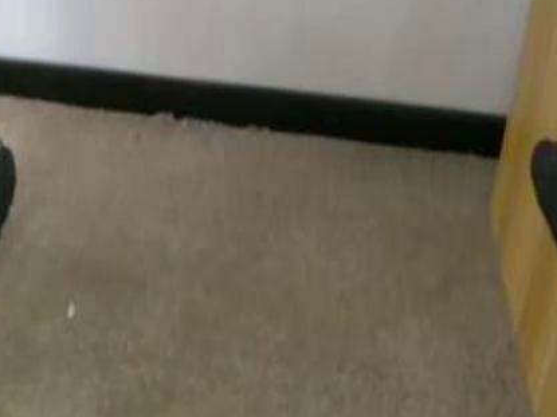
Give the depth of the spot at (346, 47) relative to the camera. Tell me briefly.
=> Its depth is about 35.3 in.
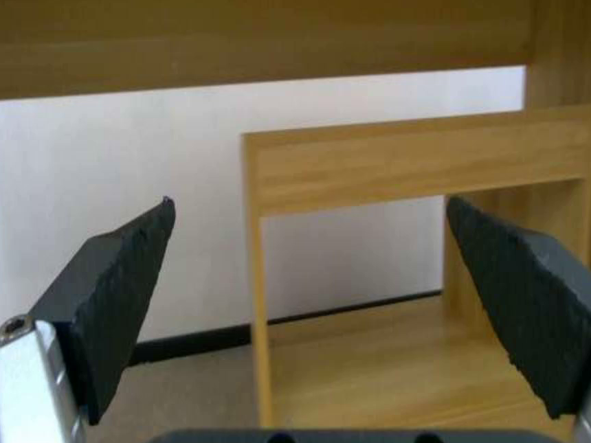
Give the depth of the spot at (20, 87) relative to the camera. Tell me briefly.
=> Its depth is about 21.2 in.
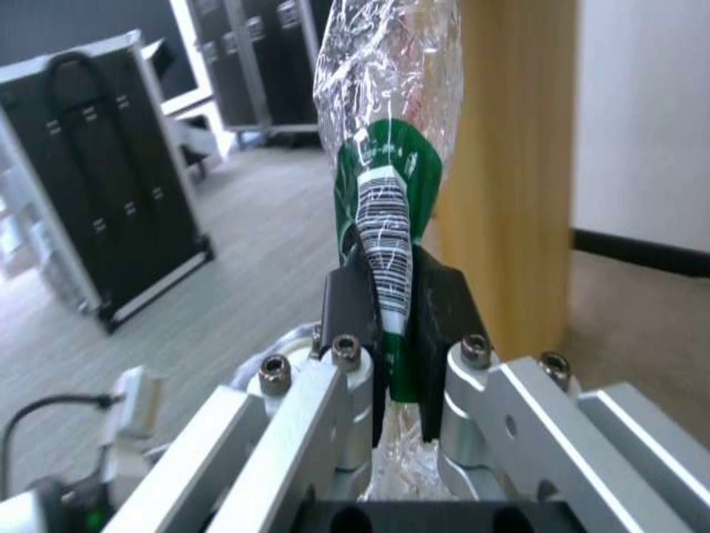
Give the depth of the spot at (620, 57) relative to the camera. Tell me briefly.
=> Its depth is about 30.6 in.
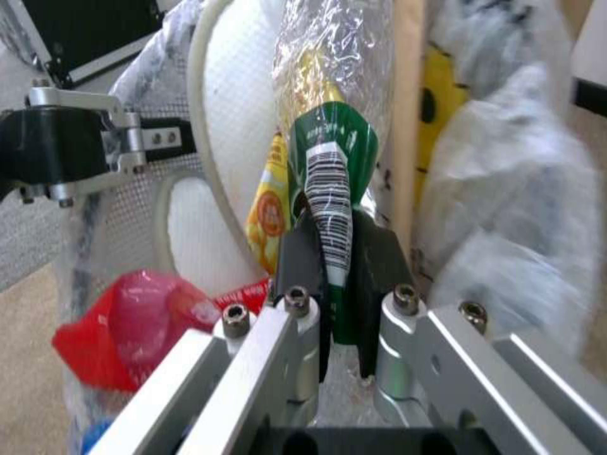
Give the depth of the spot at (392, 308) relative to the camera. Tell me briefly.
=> Its depth is about 3.5 in.
